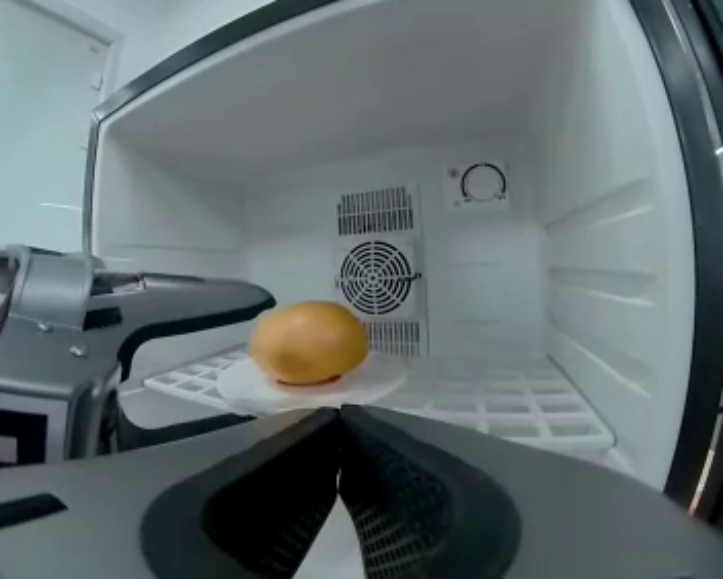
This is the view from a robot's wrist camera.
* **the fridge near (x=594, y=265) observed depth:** 166 mm
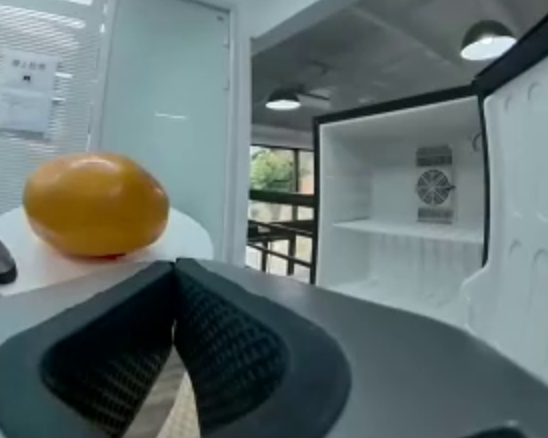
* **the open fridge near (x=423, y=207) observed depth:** 774 mm
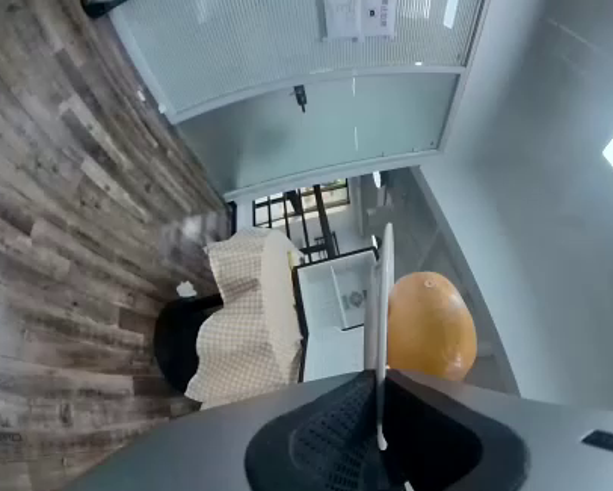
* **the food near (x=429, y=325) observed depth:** 105 mm
